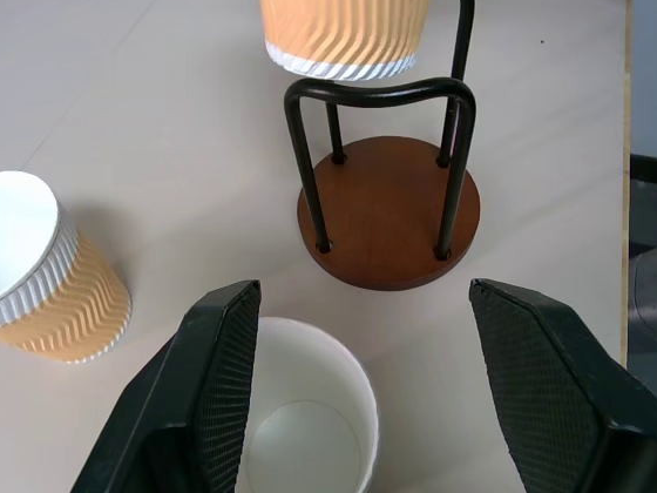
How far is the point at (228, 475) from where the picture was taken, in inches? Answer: 2.9 inches from the camera.
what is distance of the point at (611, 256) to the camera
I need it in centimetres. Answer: The depth is 25.0 centimetres.
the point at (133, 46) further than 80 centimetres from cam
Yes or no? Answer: no
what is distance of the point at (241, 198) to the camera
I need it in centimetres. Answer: Approximately 29.4 centimetres.
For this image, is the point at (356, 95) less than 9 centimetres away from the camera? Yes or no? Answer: no
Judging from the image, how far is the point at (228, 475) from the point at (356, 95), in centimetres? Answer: Estimated: 12.9 centimetres.
